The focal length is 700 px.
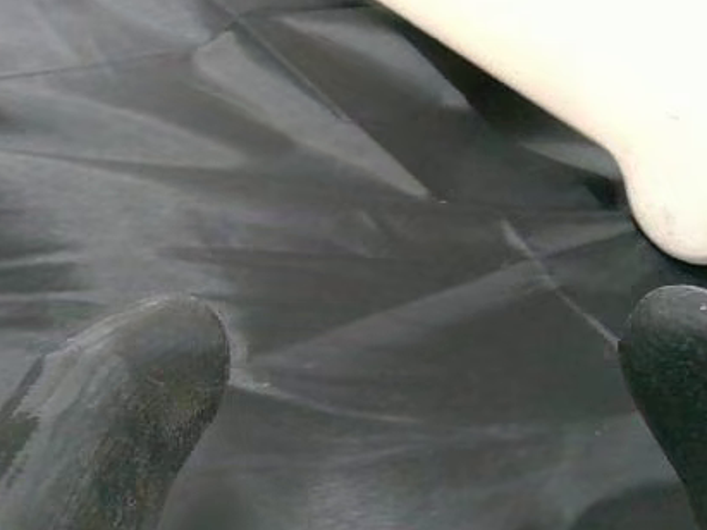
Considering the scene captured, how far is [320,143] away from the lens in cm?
27.6

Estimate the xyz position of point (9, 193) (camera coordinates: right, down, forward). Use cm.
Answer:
(-11.9, -2.5, 24.4)

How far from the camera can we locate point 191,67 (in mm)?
335

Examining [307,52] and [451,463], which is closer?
[451,463]

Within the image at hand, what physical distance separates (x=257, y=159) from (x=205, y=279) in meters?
0.075

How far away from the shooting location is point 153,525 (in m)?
0.081

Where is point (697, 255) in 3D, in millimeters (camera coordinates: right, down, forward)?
(112, -3, 226)

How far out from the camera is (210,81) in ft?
1.059

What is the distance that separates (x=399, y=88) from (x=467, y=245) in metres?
0.115

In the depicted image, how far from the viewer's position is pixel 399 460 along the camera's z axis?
0.163 metres

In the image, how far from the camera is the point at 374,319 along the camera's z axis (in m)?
0.196

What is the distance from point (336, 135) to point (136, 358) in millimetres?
215

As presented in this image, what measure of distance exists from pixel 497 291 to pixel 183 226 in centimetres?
10.4

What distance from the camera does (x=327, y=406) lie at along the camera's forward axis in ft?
0.564

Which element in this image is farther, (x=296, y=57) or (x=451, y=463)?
(x=296, y=57)

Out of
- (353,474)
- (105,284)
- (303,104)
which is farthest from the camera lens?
(303,104)

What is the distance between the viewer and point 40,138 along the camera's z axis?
0.891 ft

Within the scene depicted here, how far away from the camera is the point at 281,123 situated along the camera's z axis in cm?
29.0

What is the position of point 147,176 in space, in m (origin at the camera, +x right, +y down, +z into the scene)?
(-0.075, -0.032, 0.256)

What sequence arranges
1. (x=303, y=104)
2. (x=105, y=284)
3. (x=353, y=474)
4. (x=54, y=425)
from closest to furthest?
1. (x=54, y=425)
2. (x=353, y=474)
3. (x=105, y=284)
4. (x=303, y=104)

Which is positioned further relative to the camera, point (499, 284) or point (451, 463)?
point (499, 284)

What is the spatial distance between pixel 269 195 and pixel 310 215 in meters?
0.020

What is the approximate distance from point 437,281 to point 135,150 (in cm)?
13.4
